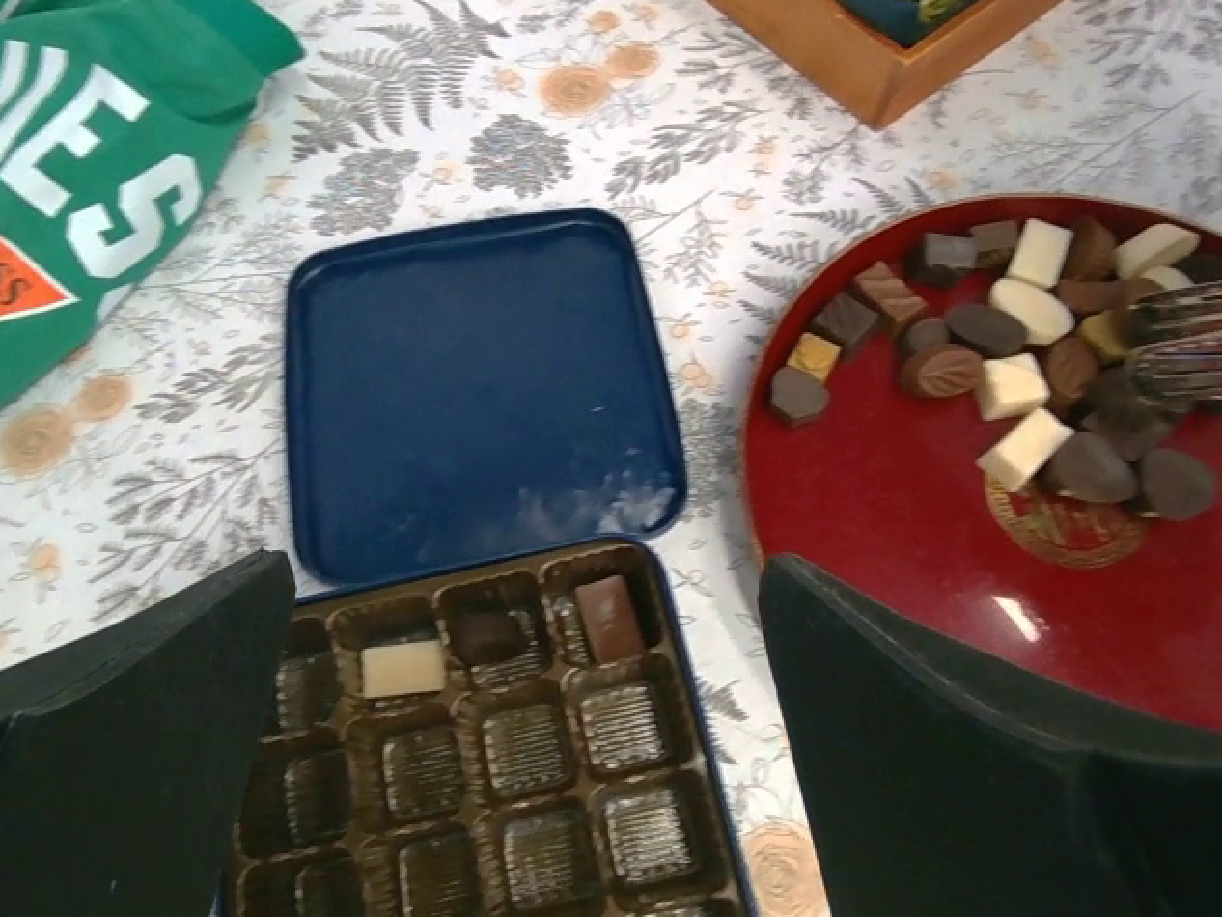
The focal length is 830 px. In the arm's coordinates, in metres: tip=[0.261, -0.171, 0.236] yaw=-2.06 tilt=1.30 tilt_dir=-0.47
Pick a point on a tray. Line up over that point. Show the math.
Tray: at (502, 796)
Spot straight below the gripper: (568, 713)
Gap right in the image ≈ -0.029 m
Gap up in the image ≈ -0.028 m
Image right, in the arm's axes = (cos(yaw), sin(yaw)) = (cos(-2.06), sin(-2.06)) = (-0.470, -0.883)
Image up, in the arm's axes = (-sin(yaw), cos(yaw)) = (0.883, -0.470)
Move = gap right · image right + gap up · image up = -0.029 · (-0.470, -0.883) + (-0.028) · (0.883, -0.470) = (-0.011, 0.039) m
Target = tip + move = (0.261, -0.171) + (-0.011, 0.039) = (0.250, -0.132) m
Length of the move = √((-0.011)² + 0.039²) = 0.041 m
Lined up before the move (within 0.02 m)? 0.041 ≥ 0.02, so no
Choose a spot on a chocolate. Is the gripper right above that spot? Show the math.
Chocolate: at (987, 329)
Spot straight below the gripper: (568, 713)
Gap right in the image ≈ 0.199 m
Gap up in the image ≈ 0.173 m
Image right, in the arm's axes = (cos(yaw), sin(yaw)) = (cos(-2.06), sin(-2.06)) = (-0.470, -0.883)
Image up, in the arm's axes = (-sin(yaw), cos(yaw)) = (0.883, -0.470)
Move = gap right · image right + gap up · image up = 0.199 · (-0.470, -0.883) + 0.173 · (0.883, -0.470) = (0.059, -0.257) m
Target = tip + move = (0.261, -0.171) + (0.059, -0.257) = (0.320, -0.428) m
Length of the move = √(0.059² + (-0.257)²) = 0.264 m
Lined up (within 0.02 m)? 0.264 ≥ 0.02, so no
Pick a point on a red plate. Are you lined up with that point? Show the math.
Red plate: at (1186, 618)
Spot straight below the gripper: (568, 713)
Gap right in the image ≈ 0.262 m
Gap up in the image ≈ 0.040 m
Image right, in the arm's axes = (cos(yaw), sin(yaw)) = (cos(-2.06), sin(-2.06)) = (-0.470, -0.883)
Image up, in the arm's axes = (-sin(yaw), cos(yaw)) = (0.883, -0.470)
Move = gap right · image right + gap up · image up = 0.262 · (-0.470, -0.883) + 0.040 · (0.883, -0.470) = (-0.088, -0.250) m
Target = tip + move = (0.261, -0.171) + (-0.088, -0.250) = (0.173, -0.421) m
Length of the move = √((-0.088)² + (-0.250)²) = 0.265 m
Lined up (within 0.02 m)? 0.265 ≥ 0.02, so no
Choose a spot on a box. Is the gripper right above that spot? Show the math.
Box: at (879, 76)
Spot straight below the gripper: (568, 713)
Gap right in the image ≈ 0.171 m
Gap up in the image ≈ 0.324 m
Image right, in the arm's axes = (cos(yaw), sin(yaw)) = (cos(-2.06), sin(-2.06)) = (-0.470, -0.883)
Image up, in the arm's axes = (-sin(yaw), cos(yaw)) = (0.883, -0.470)
Move = gap right · image right + gap up · image up = 0.171 · (-0.470, -0.883) + 0.324 · (0.883, -0.470) = (0.206, -0.303) m
Target = tip + move = (0.261, -0.171) + (0.206, -0.303) = (0.467, -0.474) m
Length of the move = √(0.206² + (-0.303)²) = 0.366 m
Lined up (within 0.02 m)? 0.366 ≥ 0.02, so no
